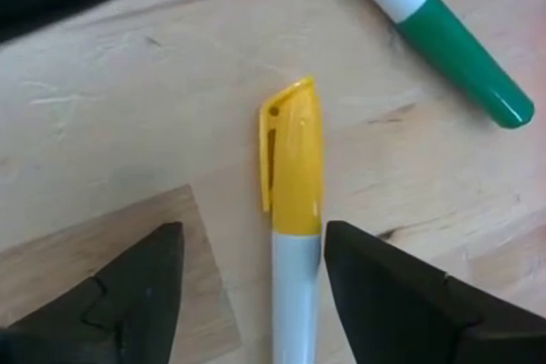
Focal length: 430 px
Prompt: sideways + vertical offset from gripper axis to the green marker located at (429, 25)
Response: Right by 33 mm, up by 53 mm

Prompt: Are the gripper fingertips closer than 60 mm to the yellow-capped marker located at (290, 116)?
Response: Yes

